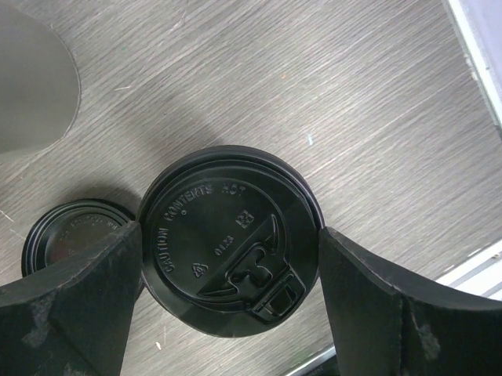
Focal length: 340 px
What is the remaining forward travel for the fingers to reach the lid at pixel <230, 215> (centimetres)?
~0.5 centimetres

